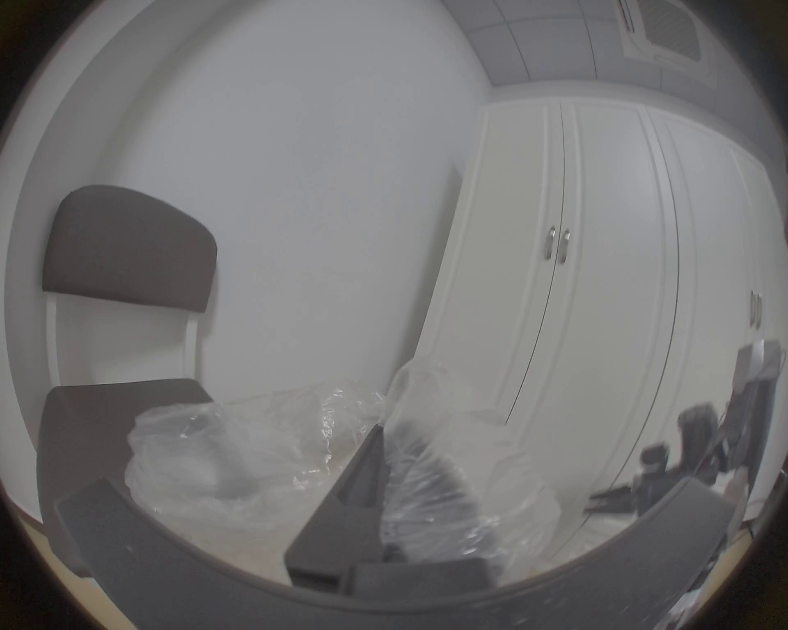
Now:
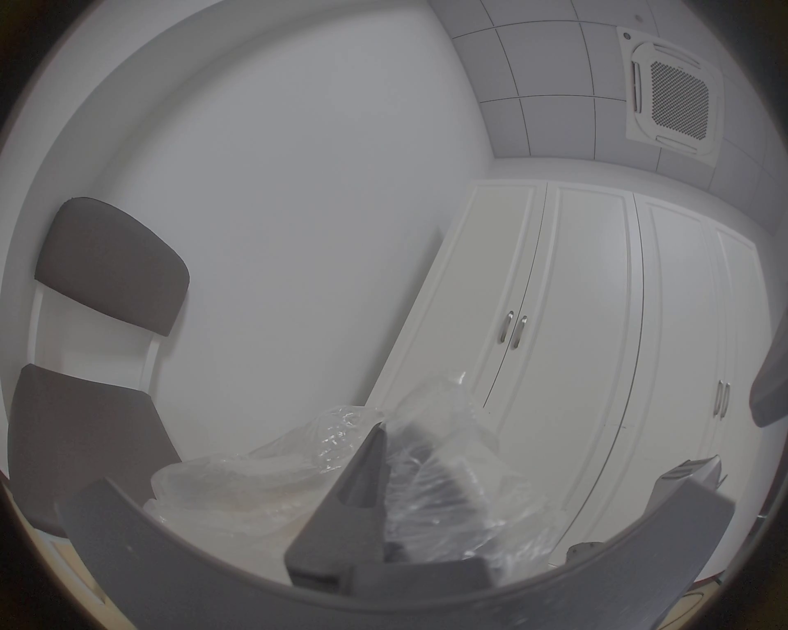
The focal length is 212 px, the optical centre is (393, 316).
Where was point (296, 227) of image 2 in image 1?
[314, 175]
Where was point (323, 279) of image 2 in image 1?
[352, 225]
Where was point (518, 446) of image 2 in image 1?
[581, 362]
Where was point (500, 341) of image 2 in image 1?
[547, 258]
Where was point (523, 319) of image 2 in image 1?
[566, 234]
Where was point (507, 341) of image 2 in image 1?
[554, 257]
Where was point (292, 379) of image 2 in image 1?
[339, 335]
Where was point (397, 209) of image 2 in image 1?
[411, 146]
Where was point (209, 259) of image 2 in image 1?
[232, 224]
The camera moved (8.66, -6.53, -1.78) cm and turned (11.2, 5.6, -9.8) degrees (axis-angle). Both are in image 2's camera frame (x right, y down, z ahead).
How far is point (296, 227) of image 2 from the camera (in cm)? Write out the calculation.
In image 1: (314, 175)
Lens distortion: too large to triangulate
Depth ≈ 61.8 cm
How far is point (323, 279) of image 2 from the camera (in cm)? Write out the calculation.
In image 1: (352, 225)
Lens distortion: small
Corrected for the turn = (352, 225) rotated by (-11.2, -5.6, 9.8) degrees = (346, 262)
Parallax in x = 346 - 323 = 23 px
Pixels from centre = 346 - 393 = -47 px
Depth = (focal length * move right - pixels from centre * move ahead) / parallax = (212 * 8.66 - (-47) * (-1.78)) / 23 = (1835.92 - 83.66) / 23 = 1752.26 / 23 = 76.2 cm
